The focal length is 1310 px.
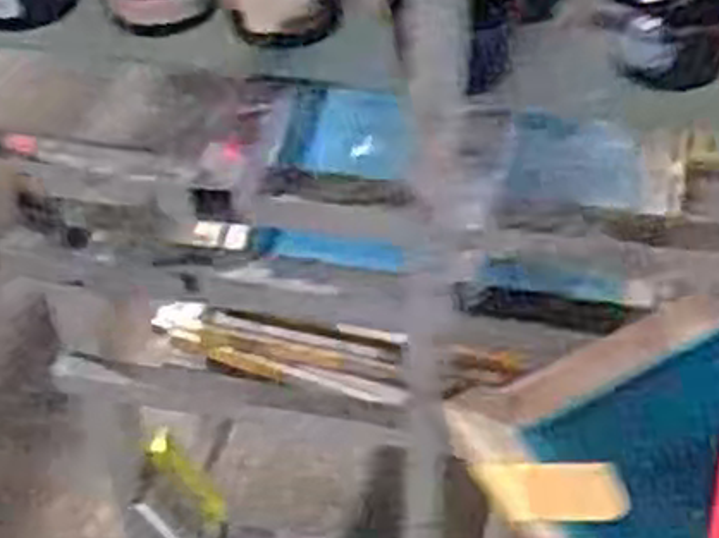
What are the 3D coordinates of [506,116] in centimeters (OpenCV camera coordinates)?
(11.8, -12.3, 104.3)

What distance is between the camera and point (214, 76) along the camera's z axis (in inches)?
43.39

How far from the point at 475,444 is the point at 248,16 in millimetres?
391

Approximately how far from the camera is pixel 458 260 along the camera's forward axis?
1.053 m

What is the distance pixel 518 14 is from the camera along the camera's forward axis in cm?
102.8

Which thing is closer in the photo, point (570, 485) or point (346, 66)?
point (570, 485)

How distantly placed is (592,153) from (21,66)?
0.497 m

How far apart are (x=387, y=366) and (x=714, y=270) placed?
0.544 metres

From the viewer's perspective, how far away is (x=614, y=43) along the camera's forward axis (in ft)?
3.354

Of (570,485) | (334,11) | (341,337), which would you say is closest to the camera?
(570,485)

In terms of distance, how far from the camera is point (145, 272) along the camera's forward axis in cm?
116.1

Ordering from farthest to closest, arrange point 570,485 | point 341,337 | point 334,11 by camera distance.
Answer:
1. point 341,337
2. point 334,11
3. point 570,485

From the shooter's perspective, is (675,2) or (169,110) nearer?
(675,2)

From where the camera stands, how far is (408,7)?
103.5 cm

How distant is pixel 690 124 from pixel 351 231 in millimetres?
288

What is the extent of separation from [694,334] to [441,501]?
0.533 meters

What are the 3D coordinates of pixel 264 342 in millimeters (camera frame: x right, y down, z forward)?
(-110, 86, 1531)

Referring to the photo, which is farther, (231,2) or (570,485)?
(231,2)

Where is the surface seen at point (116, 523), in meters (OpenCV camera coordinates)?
(-0.310, 0.325, 1.706)

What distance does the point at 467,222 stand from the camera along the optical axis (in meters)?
1.042

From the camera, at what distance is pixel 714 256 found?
1.009m

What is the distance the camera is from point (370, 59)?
1046 mm

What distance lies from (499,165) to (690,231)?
16.1 cm
